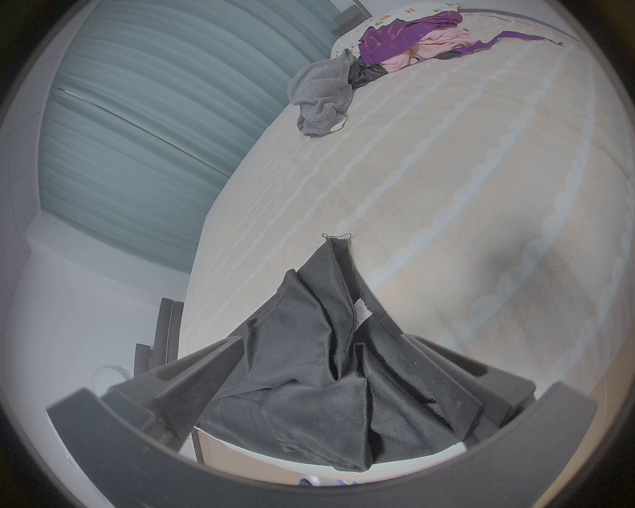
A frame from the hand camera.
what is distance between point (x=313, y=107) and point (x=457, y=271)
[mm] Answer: 373
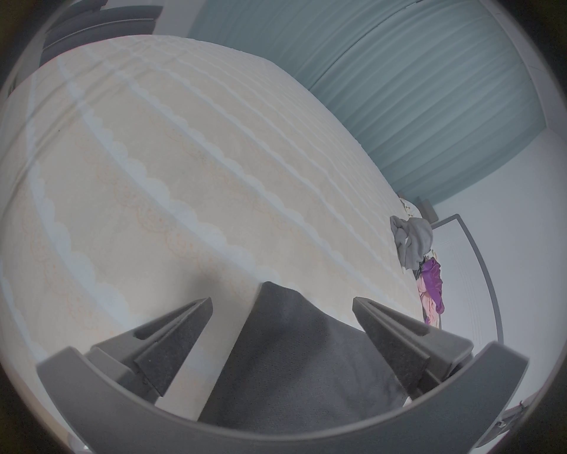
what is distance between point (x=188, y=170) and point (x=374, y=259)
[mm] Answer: 320
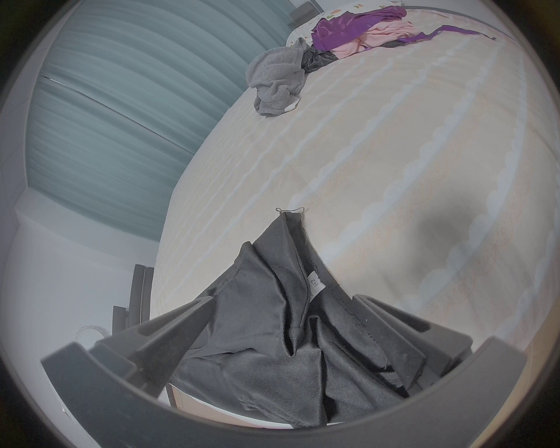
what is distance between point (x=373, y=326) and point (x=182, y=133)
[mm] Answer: 1718
